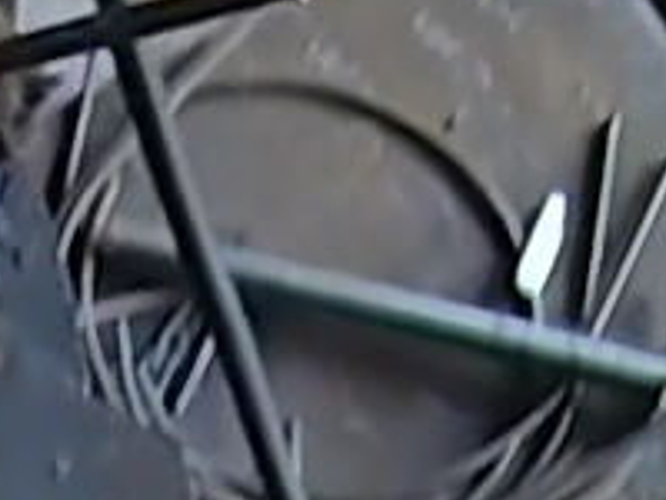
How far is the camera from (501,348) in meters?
0.817

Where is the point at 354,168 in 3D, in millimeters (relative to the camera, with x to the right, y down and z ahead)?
(9, -36, 864)

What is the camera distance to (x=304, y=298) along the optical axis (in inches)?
31.97

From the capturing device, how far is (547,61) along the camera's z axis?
887mm

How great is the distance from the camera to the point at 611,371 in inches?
31.79

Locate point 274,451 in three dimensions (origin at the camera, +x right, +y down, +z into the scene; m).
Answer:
(-0.020, 0.069, 0.672)

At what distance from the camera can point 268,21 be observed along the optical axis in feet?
2.910

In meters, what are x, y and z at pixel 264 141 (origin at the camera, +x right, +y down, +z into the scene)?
(-0.030, -0.048, 0.868)

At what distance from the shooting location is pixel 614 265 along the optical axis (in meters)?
0.840

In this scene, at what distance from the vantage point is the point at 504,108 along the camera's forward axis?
87.5 cm

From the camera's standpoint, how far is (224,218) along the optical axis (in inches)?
33.83

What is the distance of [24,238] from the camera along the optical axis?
52.4 cm
